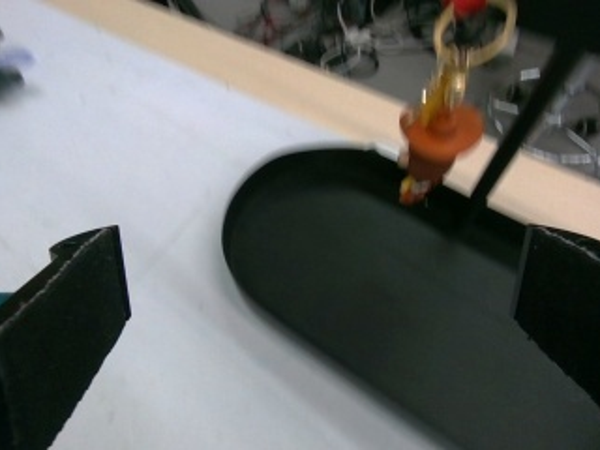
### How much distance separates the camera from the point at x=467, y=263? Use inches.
The point at x=467, y=263 sits about 11.8 inches away.

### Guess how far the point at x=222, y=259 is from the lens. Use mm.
Maybe 304 millimetres.

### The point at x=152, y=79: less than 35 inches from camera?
yes

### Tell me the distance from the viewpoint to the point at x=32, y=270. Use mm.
300 millimetres from the camera.

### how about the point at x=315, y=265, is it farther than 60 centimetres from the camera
no

